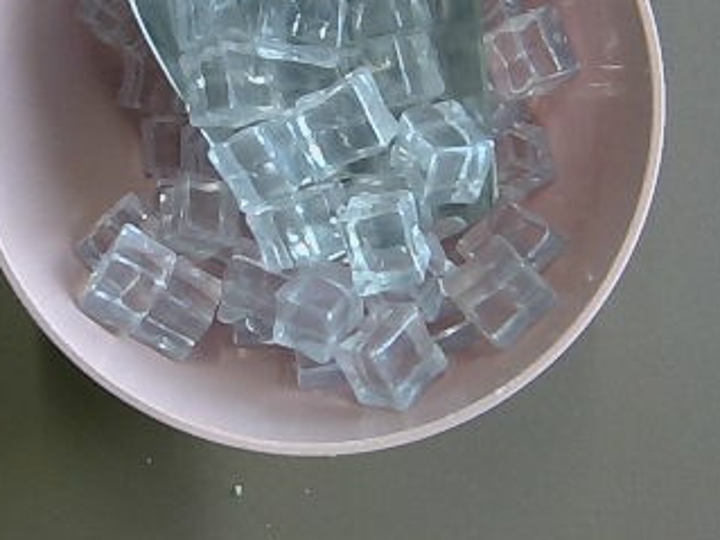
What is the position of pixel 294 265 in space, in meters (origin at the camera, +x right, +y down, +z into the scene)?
(-0.020, -0.001, 0.311)

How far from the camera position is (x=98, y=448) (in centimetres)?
38.9

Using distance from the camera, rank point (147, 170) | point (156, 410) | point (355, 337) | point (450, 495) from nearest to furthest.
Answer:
point (156, 410), point (355, 337), point (147, 170), point (450, 495)

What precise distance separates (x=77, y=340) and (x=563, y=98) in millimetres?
174

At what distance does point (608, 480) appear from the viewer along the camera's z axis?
15.77 inches

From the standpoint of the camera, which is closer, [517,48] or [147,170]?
[517,48]

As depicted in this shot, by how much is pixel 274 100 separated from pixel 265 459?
15.0 centimetres

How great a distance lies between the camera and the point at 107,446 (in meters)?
0.389

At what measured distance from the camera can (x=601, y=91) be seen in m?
0.331

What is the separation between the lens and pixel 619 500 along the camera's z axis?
0.401m

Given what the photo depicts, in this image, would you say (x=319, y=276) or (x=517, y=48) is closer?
(x=319, y=276)

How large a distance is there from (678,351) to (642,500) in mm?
56

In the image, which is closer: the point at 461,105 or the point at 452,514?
the point at 461,105

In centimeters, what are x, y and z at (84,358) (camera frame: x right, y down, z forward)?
(-7.8, 2.5, 29.2)

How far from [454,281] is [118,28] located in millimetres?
136

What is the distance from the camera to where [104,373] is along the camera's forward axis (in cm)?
29.3

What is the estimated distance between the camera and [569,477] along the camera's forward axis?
40.0 cm

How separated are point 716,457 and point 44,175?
26.1 centimetres

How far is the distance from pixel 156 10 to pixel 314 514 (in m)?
0.196

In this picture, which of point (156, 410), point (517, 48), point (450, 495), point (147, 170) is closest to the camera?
point (156, 410)

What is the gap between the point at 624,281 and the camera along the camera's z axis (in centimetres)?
40.0

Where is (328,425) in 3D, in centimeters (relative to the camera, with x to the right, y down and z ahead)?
(-1.0, 4.6, 31.3)

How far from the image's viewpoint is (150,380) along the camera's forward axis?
0.308m
